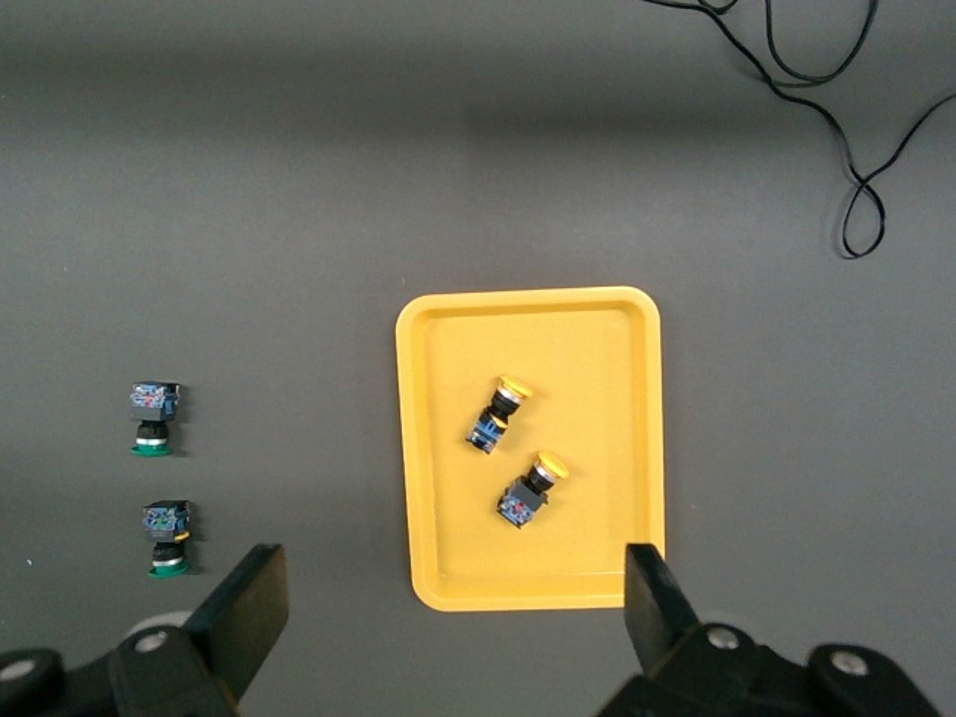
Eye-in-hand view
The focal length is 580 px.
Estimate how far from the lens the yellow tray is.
Roughly 61.0 cm from the viewpoint.
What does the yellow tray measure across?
Roughly 26.7 cm.
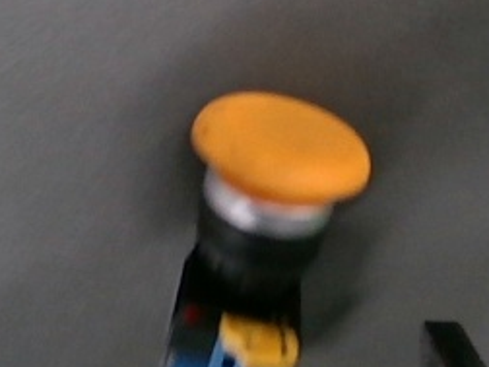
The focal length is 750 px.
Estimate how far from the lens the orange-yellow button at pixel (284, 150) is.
Roughly 15.8 cm from the viewpoint.
